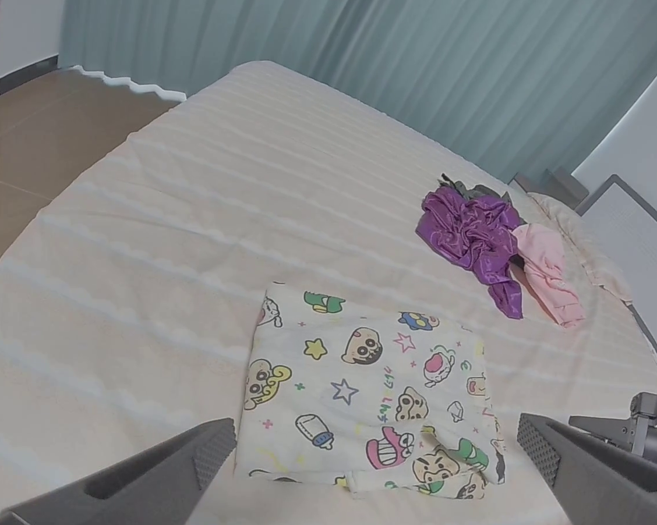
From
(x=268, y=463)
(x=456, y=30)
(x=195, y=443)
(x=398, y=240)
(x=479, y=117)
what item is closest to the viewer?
(x=195, y=443)

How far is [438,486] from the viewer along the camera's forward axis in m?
0.235

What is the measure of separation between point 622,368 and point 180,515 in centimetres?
106.6

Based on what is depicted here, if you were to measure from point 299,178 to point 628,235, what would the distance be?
5.768 feet

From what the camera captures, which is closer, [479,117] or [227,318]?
[227,318]

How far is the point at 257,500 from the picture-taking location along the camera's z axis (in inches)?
7.86

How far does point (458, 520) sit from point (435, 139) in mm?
1738

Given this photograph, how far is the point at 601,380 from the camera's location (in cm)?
51.1

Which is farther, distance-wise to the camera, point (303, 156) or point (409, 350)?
point (303, 156)

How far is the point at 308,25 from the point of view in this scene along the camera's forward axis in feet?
4.082

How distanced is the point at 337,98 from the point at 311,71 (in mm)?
433

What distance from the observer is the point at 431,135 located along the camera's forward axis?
62.11 inches

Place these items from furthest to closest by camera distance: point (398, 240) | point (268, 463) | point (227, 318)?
1. point (398, 240)
2. point (227, 318)
3. point (268, 463)

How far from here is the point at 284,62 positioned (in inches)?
54.15

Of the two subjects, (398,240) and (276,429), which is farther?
(398,240)

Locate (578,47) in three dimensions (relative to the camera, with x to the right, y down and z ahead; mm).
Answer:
(1311, -1218, 1093)

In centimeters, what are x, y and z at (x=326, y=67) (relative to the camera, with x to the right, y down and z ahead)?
(-3.5, -97.3, 137.3)

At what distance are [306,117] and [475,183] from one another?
0.735m

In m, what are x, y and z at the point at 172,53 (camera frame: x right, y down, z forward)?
(-0.856, -1.101, 1.353)

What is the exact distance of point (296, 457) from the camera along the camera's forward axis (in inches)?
8.40

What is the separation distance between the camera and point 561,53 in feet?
3.744

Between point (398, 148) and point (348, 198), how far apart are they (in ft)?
1.687

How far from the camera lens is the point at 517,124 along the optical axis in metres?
1.481
